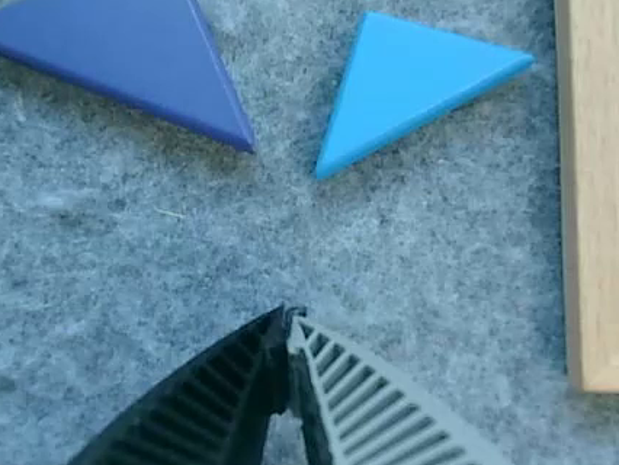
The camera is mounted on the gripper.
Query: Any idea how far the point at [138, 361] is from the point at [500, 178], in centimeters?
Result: 8 centimeters
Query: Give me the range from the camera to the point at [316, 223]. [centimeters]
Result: 13 centimeters
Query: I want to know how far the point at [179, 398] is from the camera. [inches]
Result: 4 inches
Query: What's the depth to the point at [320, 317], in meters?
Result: 0.13 meters
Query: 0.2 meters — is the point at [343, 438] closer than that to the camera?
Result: yes
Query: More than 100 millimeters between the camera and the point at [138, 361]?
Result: yes
